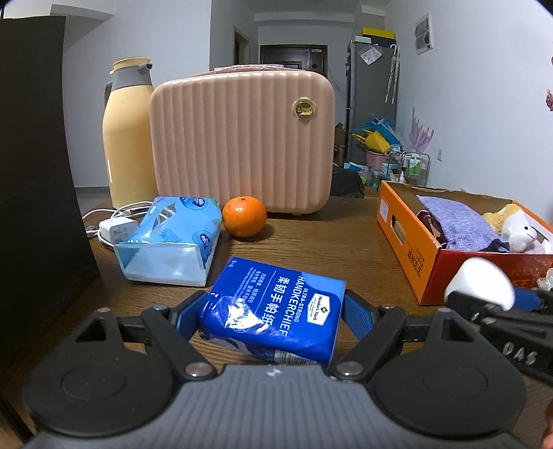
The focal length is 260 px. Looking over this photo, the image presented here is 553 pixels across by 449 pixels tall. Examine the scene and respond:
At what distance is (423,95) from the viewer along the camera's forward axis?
1743 mm

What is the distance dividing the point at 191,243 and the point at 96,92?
11.291 ft

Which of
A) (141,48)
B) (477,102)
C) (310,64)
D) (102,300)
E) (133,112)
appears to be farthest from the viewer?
(310,64)

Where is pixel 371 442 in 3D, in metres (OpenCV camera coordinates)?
(0.018, 0.040, 0.034)

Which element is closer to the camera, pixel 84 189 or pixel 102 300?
pixel 102 300

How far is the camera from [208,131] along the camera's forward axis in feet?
1.216

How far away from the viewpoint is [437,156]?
1.600 metres

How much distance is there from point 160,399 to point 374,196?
7.211 feet

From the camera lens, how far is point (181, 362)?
0.204 ft

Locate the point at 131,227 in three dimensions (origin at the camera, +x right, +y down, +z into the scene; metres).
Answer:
(-0.216, -0.006, 0.345)

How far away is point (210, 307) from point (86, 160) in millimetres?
3792

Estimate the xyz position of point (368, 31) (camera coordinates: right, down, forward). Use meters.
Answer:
(1.095, -2.335, 2.212)

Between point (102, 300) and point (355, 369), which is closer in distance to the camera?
point (355, 369)

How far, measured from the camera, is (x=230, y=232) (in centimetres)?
35.9

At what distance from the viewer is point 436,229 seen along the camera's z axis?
10.59 inches

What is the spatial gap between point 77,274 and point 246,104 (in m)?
0.323

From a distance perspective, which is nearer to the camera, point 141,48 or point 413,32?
point 413,32

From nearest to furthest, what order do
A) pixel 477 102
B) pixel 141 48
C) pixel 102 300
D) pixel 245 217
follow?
pixel 102 300
pixel 245 217
pixel 477 102
pixel 141 48

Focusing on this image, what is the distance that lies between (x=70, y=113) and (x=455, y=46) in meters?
4.268

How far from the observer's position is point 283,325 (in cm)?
11.7

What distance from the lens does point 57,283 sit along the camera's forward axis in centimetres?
20.0

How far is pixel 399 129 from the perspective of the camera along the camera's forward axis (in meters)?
2.442

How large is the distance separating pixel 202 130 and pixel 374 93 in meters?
2.786
